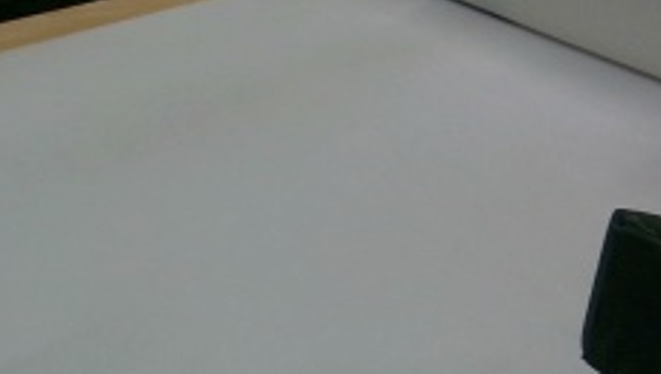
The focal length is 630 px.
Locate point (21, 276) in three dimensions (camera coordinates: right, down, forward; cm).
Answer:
(-12.5, 3.6, 23.7)

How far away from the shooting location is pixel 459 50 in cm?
44.8

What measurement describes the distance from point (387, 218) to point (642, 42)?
0.237m

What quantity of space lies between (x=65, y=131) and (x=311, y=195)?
0.139 metres

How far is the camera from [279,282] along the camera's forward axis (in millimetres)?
254

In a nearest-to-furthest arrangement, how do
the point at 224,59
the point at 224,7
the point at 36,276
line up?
1. the point at 36,276
2. the point at 224,59
3. the point at 224,7

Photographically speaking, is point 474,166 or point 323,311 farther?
point 474,166

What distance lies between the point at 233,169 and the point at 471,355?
14.2cm

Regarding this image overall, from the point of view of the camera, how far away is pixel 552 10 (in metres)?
0.464

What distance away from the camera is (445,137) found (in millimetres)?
357

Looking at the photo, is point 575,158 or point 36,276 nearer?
point 36,276

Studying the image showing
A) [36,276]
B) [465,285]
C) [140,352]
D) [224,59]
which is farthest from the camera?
[224,59]

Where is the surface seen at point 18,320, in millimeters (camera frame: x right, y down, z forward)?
(-117, 50, 220)

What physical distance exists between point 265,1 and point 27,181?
27.3 cm

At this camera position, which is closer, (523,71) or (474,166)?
(474,166)

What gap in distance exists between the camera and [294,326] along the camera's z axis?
23.6cm

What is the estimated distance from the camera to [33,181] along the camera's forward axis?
0.941 feet

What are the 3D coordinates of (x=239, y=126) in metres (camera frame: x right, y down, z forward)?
(-0.051, -0.034, 0.346)

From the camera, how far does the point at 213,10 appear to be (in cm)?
47.8

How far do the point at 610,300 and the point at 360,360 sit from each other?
15.0cm

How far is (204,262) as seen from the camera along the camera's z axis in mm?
257

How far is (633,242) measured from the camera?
85mm

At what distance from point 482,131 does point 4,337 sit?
0.267 meters
